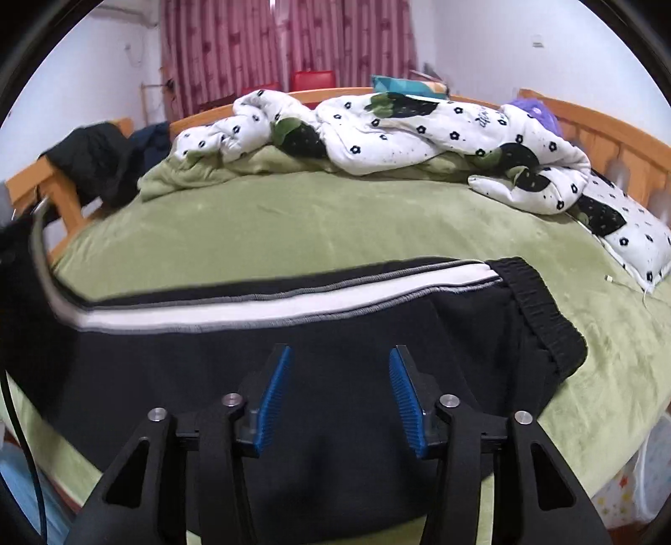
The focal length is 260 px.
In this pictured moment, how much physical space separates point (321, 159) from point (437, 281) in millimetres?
563

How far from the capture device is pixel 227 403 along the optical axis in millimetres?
72

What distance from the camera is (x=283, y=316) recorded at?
257 mm

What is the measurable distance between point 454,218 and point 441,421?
0.450 meters

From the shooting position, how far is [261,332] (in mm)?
245

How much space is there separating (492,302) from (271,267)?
28.5 centimetres

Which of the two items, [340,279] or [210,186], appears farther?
[210,186]

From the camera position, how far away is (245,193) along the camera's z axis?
1.971ft

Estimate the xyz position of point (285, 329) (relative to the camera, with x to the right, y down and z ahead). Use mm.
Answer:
(-54, 44, 246)

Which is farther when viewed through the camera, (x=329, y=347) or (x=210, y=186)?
(x=210, y=186)

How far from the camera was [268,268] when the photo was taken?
0.358 m

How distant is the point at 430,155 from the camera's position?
23.09 inches

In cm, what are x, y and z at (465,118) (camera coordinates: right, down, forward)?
(32.6, -43.6, 51.7)

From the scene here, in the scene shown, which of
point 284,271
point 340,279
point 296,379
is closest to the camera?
point 296,379

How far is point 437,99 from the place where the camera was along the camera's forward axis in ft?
1.889

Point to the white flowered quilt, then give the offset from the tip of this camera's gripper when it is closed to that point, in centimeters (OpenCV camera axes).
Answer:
(424, 130), offset (21.3, -43.4, 42.6)

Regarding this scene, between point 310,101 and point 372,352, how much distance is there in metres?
1.003

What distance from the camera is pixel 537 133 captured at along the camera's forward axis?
0.413 meters
